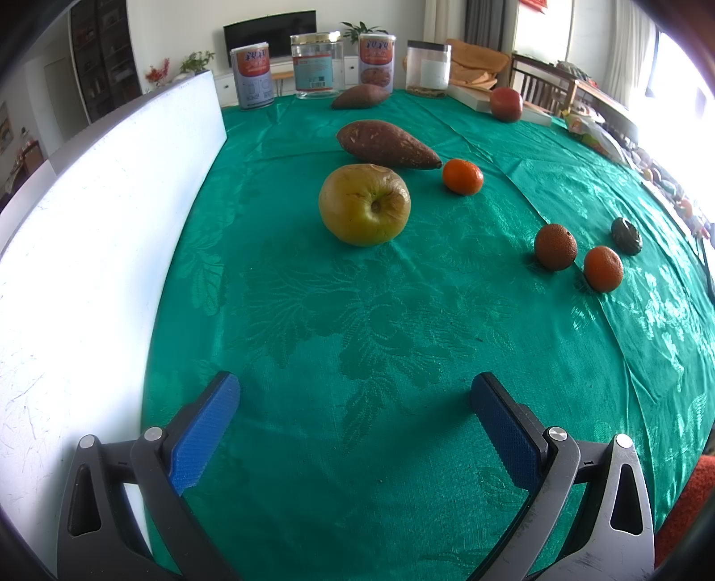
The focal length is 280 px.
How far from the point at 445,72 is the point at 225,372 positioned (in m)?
0.568

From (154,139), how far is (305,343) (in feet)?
0.553

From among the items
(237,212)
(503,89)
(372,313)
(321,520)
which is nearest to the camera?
(321,520)

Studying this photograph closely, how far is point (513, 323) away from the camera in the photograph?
130mm

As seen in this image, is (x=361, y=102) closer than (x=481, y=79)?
Yes

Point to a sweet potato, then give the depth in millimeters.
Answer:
(387, 144), 199 millimeters

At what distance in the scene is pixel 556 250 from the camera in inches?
5.48

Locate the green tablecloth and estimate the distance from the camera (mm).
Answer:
(358, 313), 135 mm

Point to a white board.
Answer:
(90, 233)

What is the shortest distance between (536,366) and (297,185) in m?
0.207

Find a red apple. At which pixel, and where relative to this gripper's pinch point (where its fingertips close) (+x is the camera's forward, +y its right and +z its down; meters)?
(506, 104), offset (0.188, 0.249, -0.348)

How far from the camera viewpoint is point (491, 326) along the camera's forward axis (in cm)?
13.0

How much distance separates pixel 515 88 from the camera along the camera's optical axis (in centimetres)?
154.2

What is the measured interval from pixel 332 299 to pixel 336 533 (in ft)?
0.360

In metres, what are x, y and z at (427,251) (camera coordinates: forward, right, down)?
(0.160, 0.044, -0.026)

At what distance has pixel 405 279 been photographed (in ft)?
0.486

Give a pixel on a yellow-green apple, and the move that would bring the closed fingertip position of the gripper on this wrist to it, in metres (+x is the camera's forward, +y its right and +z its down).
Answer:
(364, 204), offset (0.002, 0.005, -0.080)

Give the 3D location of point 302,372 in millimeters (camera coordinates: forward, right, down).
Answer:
(117, -23, 34)

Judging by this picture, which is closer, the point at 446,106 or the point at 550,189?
the point at 550,189

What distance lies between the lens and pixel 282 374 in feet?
0.383

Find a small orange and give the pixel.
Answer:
(463, 177)

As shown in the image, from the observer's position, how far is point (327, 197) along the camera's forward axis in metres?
0.135

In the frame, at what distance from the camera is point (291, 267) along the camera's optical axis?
153mm
